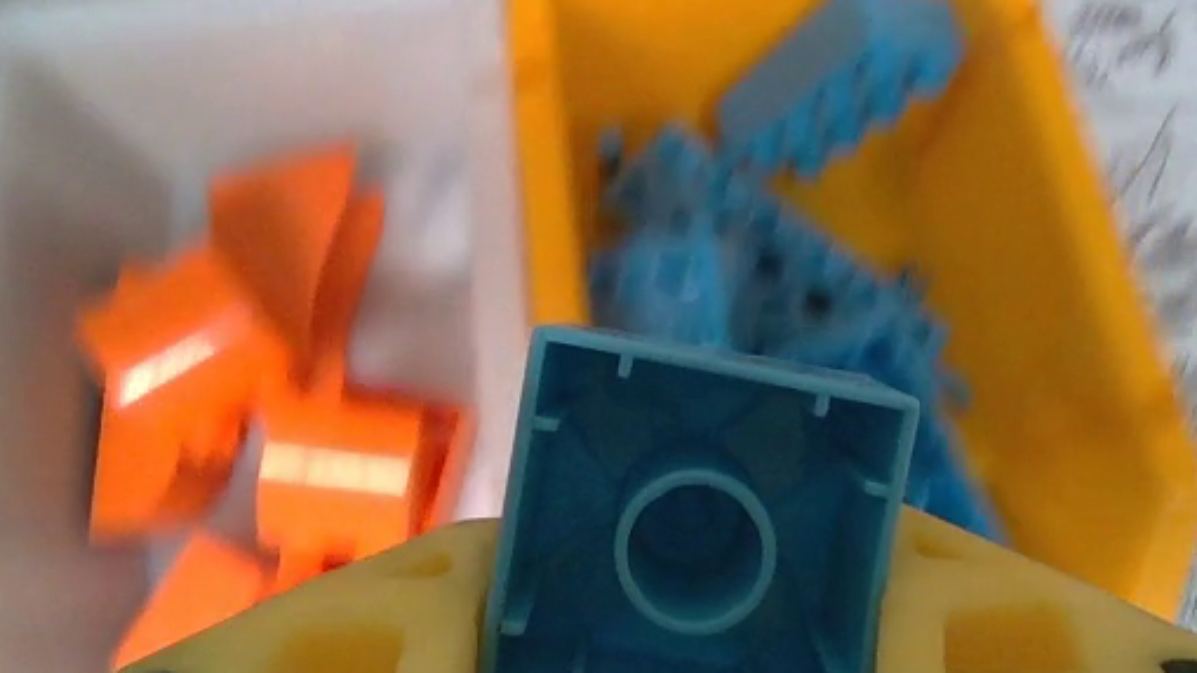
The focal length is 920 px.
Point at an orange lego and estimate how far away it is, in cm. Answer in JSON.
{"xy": [184, 349], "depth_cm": 19.3}
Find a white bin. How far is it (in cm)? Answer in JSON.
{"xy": [99, 97], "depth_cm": 21.7}
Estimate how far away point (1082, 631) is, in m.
0.07
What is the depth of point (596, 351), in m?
0.08
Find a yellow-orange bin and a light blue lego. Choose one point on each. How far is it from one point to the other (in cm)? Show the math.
Yellow-orange bin: pixel (633, 27), depth ~ 22.2 cm
Light blue lego: pixel (685, 603), depth ~ 7.5 cm
Difference in the image plane ~ 7.7 cm
Depth difference = 22.2 - 7.5 = 14.7 cm
Straight-line distance = sqrt(difference in the image plane**2 + depth difference**2) = sqrt(7.7**2 + 14.7**2) = 16.6 cm
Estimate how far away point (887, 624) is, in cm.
7.0
